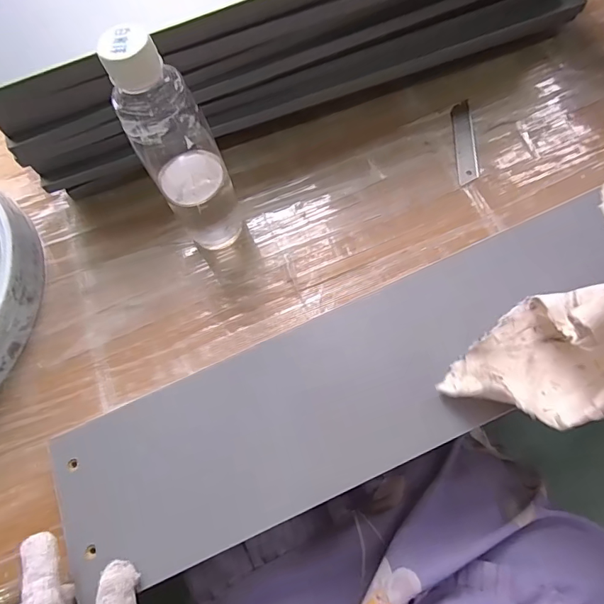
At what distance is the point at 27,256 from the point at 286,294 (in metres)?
0.244

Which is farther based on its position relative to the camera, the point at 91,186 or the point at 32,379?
the point at 91,186

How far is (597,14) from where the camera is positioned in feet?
1.590

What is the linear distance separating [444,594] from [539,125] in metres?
0.427

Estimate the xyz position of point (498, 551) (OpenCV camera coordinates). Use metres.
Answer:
(0.157, 0.199, 0.357)

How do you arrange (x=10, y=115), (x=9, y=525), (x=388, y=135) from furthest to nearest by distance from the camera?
(x=388, y=135)
(x=10, y=115)
(x=9, y=525)

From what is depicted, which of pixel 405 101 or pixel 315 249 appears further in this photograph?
pixel 405 101

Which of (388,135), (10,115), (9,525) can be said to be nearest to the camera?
(9,525)

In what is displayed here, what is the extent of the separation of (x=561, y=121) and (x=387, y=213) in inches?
7.82

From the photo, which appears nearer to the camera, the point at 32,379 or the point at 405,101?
the point at 32,379

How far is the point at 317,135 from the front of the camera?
1.530 feet

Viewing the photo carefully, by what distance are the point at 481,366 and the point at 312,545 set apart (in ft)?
0.678

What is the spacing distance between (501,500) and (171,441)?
283mm

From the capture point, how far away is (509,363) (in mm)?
335

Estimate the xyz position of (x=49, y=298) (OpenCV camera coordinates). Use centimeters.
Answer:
(-23.6, -0.4, 42.0)

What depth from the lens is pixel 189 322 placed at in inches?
15.54

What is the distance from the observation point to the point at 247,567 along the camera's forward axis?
376mm

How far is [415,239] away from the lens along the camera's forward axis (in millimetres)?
407

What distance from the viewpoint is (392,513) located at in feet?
1.255

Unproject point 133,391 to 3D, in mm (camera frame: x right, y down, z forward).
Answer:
(-140, 75, 374)

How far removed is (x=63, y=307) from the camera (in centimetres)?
41.5

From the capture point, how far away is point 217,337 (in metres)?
0.389

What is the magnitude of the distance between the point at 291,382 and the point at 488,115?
1.083ft
